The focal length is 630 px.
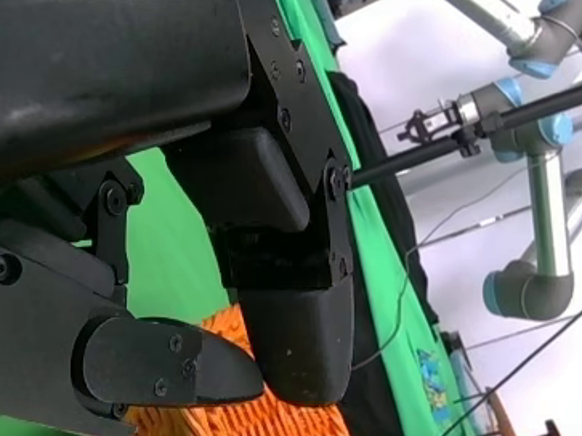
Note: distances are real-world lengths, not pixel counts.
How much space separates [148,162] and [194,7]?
1.311 feet

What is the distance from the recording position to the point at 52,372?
9.9 cm

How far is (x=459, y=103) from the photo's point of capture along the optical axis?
144.8 cm

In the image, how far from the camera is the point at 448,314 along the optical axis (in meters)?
1.98

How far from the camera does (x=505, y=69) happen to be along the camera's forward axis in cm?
191.4

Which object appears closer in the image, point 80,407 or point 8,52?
point 8,52

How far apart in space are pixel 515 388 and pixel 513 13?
3.624 ft

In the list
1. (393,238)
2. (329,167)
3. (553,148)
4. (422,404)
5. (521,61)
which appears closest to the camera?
(329,167)

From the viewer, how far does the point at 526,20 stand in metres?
1.58

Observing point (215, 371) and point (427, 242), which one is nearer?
point (215, 371)

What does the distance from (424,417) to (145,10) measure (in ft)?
2.86

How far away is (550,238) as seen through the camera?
1397 mm

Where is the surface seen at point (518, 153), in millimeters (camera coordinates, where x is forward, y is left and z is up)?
(1424, -502, 141)

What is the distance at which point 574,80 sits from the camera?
1.66 m

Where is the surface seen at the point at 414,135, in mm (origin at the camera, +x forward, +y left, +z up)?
(1501, -286, 190)

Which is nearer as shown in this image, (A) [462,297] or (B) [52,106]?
(B) [52,106]

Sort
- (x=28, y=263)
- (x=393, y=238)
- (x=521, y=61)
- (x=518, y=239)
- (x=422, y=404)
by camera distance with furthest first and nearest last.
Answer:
(x=518, y=239) → (x=521, y=61) → (x=393, y=238) → (x=422, y=404) → (x=28, y=263)

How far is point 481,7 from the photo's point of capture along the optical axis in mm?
1543

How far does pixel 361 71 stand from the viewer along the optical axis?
1970mm

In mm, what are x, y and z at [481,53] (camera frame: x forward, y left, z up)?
(1920, -561, 481)

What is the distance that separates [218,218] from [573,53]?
5.820ft

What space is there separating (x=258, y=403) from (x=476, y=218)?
5.402ft

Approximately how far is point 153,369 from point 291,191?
4.4 centimetres
